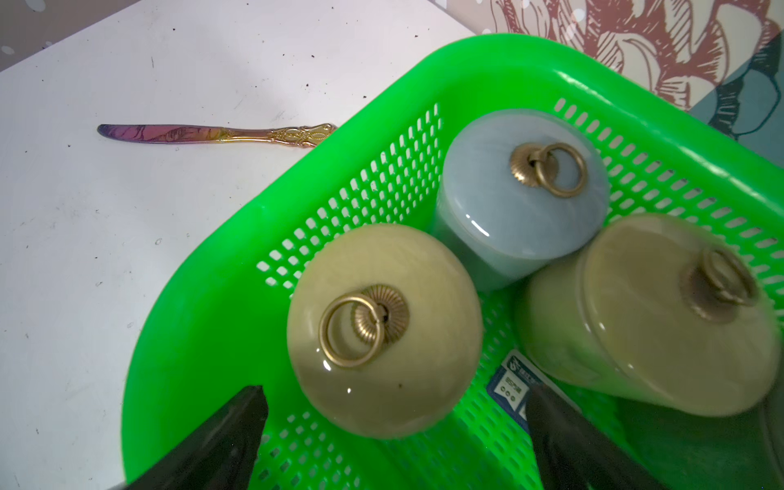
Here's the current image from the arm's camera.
Going by the hand-eye camera, the hand must shift toward the bright green basket at <204, 306> up.
The bright green basket at <204, 306> is positioned to the gripper's left.
The remaining forward travel before the fingers are even with the bright green basket at <204, 306> is 3cm.
